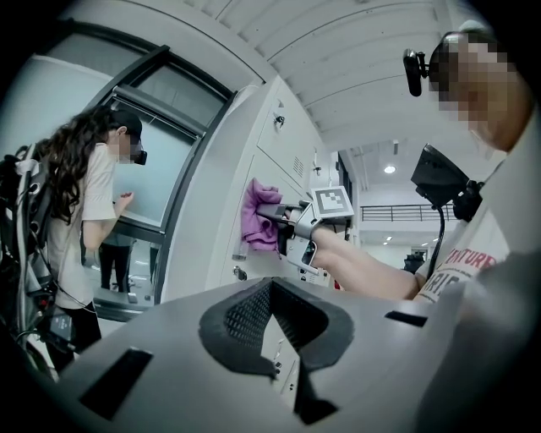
Which is nearest the camera out of the spot at 226,282 and the spot at 296,250? The nearer one is the spot at 296,250.
Camera distance of the cloth located at 256,215? Roughly is fine. The cloth located at 256,215 sits about 280 millimetres away.
Depth of the spot at 165,224 from the viewer? Roughly is fine. That's 708 millimetres.
